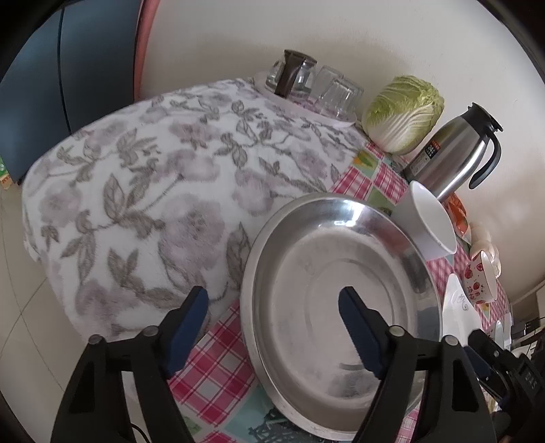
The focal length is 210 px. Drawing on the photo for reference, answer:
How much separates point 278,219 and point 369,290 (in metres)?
0.127

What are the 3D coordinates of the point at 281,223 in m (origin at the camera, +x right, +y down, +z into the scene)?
(0.008, -0.009, 0.167)

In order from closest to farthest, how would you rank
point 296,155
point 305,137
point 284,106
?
point 296,155 → point 305,137 → point 284,106

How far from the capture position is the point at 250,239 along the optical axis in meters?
0.187

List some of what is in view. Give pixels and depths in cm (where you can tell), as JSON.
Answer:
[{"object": "steel plate", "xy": [315, 295], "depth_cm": 17.8}, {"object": "plain white bowl", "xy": [425, 222]}, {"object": "steel thermos jug", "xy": [456, 150]}, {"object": "desk", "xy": [218, 371], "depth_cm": 11.4}, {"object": "flowered towel", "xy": [153, 190], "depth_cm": 17.9}]

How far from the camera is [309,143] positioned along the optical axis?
310 mm

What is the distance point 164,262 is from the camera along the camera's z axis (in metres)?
0.150

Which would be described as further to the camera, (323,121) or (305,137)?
(323,121)

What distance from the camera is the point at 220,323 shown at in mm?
138

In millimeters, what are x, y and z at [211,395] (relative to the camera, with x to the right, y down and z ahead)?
(-40, 105, 103)

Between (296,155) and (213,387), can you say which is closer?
(213,387)

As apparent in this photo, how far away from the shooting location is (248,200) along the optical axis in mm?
209

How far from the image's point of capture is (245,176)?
0.226 meters

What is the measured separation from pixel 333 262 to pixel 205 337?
13.9 cm

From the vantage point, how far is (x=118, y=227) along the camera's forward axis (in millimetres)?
149

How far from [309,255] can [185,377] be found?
0.149m

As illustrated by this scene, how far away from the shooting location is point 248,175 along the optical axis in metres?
0.228

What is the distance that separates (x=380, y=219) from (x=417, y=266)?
0.078 meters
